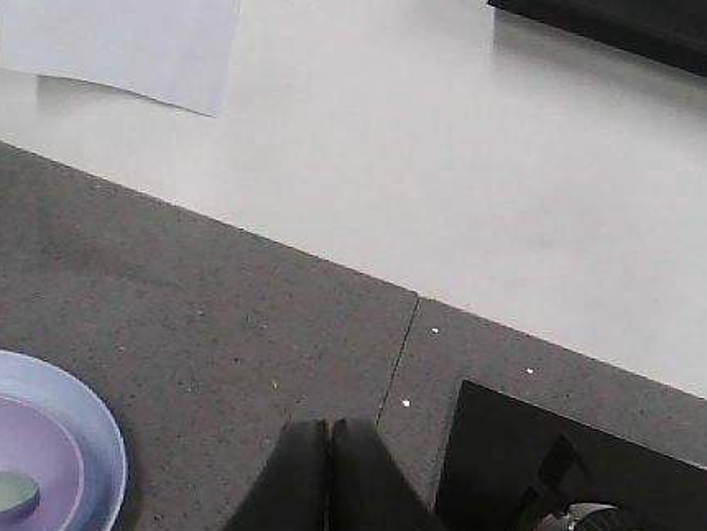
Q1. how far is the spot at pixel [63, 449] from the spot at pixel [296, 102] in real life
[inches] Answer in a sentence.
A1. The 3D distance between the spot at pixel [296, 102] and the spot at pixel [63, 449] comes to 14 inches.

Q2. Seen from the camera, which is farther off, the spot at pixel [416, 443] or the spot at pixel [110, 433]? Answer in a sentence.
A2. In this photo, of the spot at pixel [416, 443] and the spot at pixel [110, 433], the more distant one is the spot at pixel [416, 443].

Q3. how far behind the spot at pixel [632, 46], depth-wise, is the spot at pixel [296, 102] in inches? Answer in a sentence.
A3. How much farther the spot at pixel [296, 102] is than the spot at pixel [632, 46] from the camera: 6 inches.

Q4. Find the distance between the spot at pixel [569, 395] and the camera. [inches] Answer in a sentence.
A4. As far as I can tell, the spot at pixel [569, 395] is 29 inches from the camera.

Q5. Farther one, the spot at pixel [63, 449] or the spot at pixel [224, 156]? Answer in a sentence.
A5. Between the spot at pixel [224, 156] and the spot at pixel [63, 449], the one that lies farther from the camera is the spot at pixel [224, 156].

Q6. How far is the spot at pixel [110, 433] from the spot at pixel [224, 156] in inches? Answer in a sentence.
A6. The spot at pixel [224, 156] lies at a distance from the spot at pixel [110, 433] of about 13 inches.

